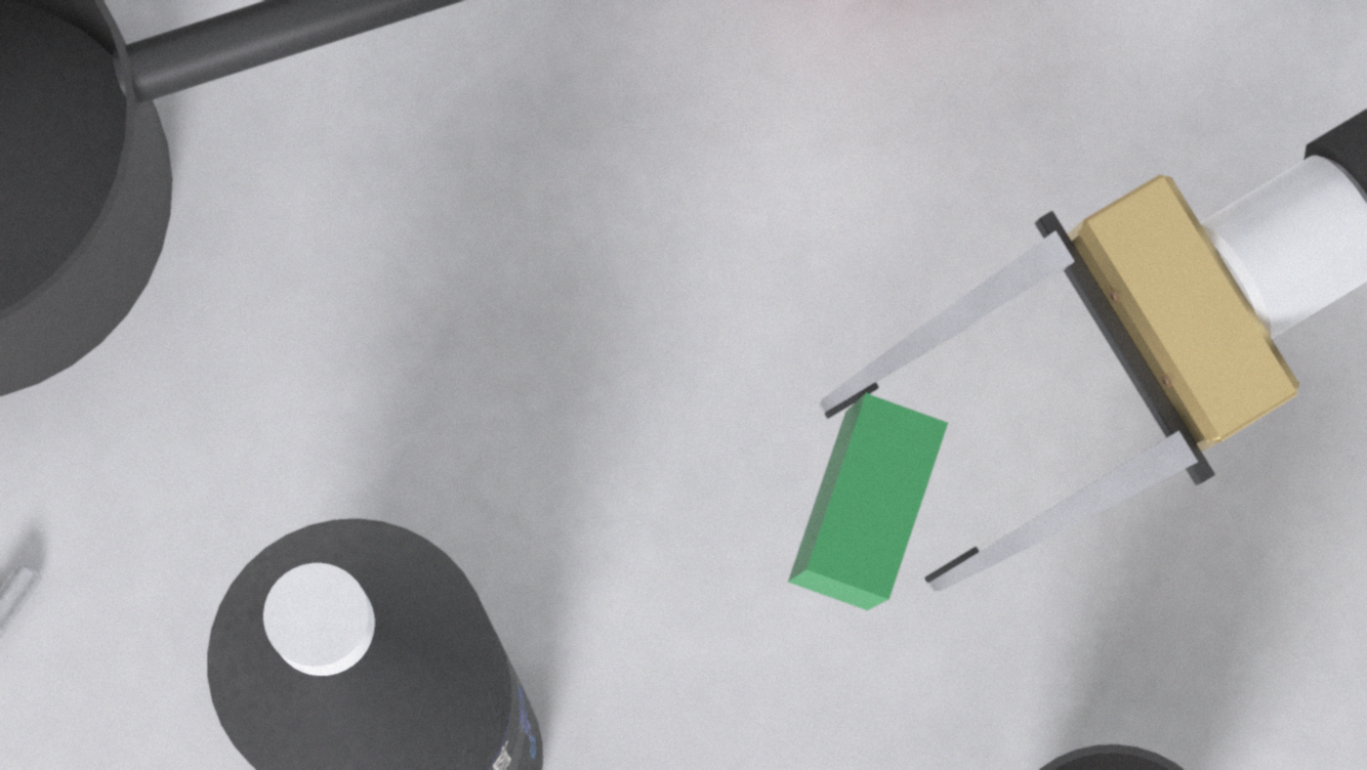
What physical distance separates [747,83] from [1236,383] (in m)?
0.26

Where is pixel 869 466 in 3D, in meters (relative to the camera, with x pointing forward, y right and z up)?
(1.196, 0.062, -0.027)

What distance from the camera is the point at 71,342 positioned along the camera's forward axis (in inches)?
52.70

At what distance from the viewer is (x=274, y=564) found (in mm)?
1083

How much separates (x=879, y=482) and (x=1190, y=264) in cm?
13.3

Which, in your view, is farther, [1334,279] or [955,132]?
[955,132]

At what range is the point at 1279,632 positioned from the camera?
132.4cm

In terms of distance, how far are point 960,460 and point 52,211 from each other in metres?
0.36

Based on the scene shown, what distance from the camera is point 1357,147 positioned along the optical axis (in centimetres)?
123.2

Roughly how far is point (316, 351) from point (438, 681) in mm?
314

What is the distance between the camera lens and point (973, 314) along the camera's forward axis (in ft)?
4.01

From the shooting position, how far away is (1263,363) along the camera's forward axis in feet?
4.00

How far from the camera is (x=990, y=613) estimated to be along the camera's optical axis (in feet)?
4.36

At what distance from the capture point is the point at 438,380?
1357 mm

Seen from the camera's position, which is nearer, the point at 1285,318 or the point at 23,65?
the point at 1285,318

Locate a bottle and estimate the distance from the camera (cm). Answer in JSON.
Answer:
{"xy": [364, 659], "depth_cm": 103.7}

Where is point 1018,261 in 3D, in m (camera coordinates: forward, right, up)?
(1.223, 0.115, 0.042)

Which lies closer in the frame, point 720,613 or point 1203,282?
point 1203,282
